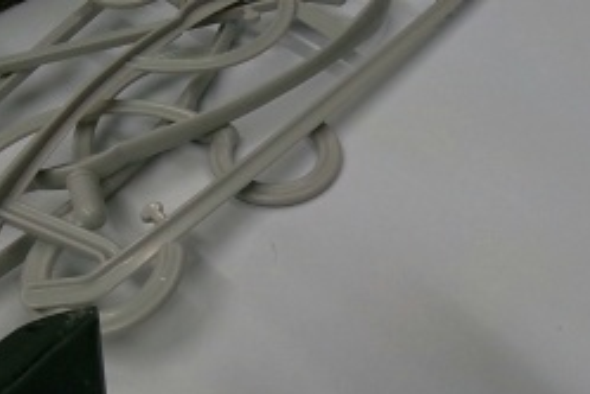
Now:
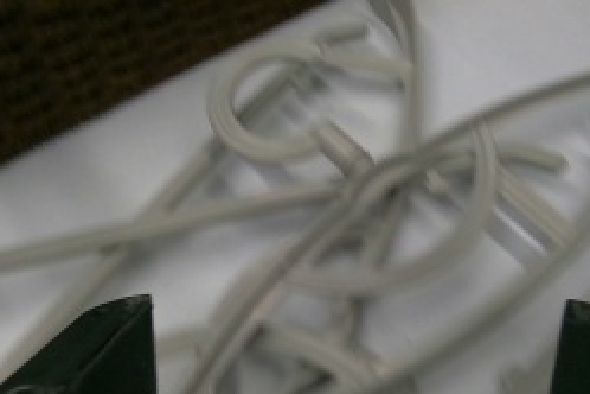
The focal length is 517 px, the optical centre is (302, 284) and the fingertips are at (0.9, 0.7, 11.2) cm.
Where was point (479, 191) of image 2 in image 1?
[278, 9]
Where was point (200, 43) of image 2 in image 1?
out of view
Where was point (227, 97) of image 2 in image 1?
out of view
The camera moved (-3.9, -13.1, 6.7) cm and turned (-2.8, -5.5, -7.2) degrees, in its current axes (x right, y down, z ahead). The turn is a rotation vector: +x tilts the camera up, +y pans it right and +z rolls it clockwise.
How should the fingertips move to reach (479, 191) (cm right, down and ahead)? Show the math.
In image 1: (278, 9)
Lens distortion: small
Corrected for the turn = (278, 9) rotated by (2.8, 5.5, 7.2) degrees = (365, -23)
Shift in y = -23 - 191 = -214 px
Pixels from centre = -23 - 284 = -307 px
Depth = (focal length * move down - pixels from centre * move ahead) / shift = (517 * (-13.1) - (-307) * 6.7) / (-214) = (-6772.7 - (-2056.9)) / (-214) = -4715.8 / (-214) = 22.0 cm
Right of the camera = (x - centre x) * depth / focal length = (479 - 302) * 22.0 / 517 = 7.5 cm
Down from the camera = (y - centre y) * depth / focal length = (191 - 284) * 22.0 / 517 = -4.0 cm
Offset = (right, down, depth) - fingertips = (7.5, -4.0, 22.0) - (0.9, 0.7, 11.2) = (6.6, -4.7, 10.8) cm
Is that point where the fingertips would close? no
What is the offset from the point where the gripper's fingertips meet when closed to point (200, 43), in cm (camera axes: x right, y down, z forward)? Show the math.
In image 1: out of view, so can't triangulate
Depth by eye ~ 29.0 cm
Right of the camera = (x - centre x) * depth / focal length = (200 - 302) * 29.0 / 517 = -5.7 cm
Down from the camera = (y - centre y) * depth / focal length = (43 - 284) * 29.0 / 517 = -13.5 cm
Offset = (right, down, depth) - fingertips = (-5.7, -13.5, 29.0) - (0.9, 0.7, 11.2) = (-6.6, -14.2, 17.8) cm
Is that point where the fingertips would close? no
